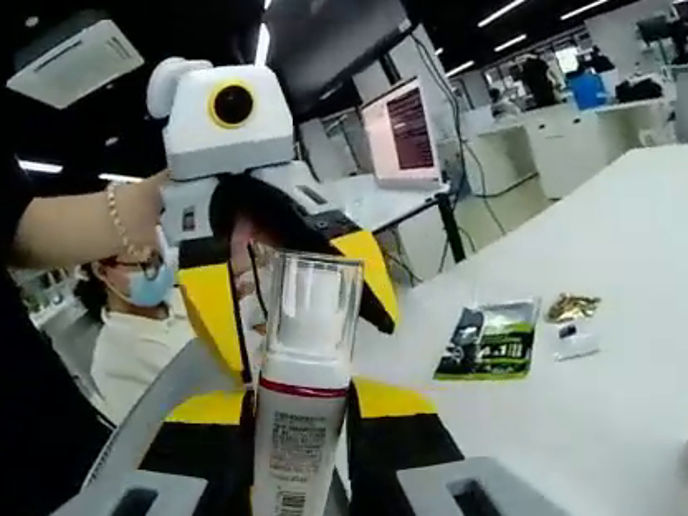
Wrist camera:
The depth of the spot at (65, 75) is 1858 millimeters.
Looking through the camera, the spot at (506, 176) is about 3496 millimeters away.
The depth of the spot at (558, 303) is 401 millimeters.
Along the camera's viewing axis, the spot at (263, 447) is 98 millimeters out.
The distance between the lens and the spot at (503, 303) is 466 millimeters.
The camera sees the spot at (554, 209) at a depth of 696 millimeters.
